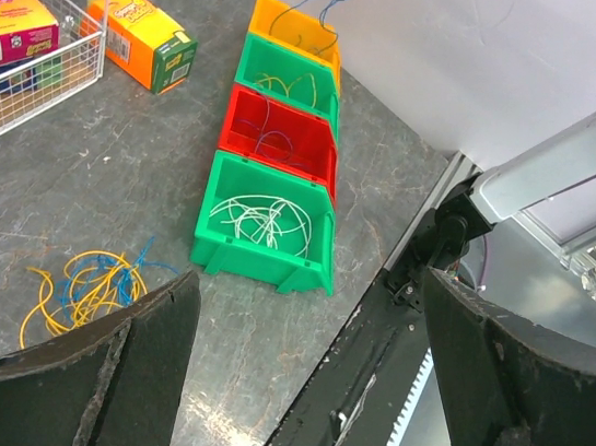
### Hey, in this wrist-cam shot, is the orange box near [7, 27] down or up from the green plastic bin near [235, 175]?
Up

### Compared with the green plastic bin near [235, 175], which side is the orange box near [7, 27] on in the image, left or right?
Left

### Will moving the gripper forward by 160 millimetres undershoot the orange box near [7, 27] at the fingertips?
Yep

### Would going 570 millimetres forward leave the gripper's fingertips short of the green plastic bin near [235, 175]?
Nope

